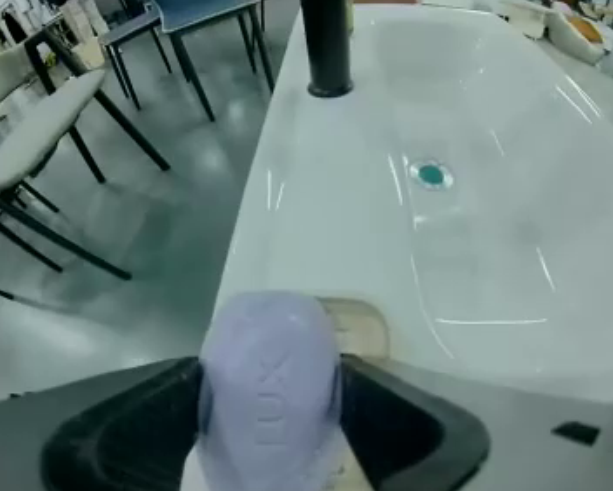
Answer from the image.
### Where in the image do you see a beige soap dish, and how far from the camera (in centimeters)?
column 366, row 328, 12.6 centimeters

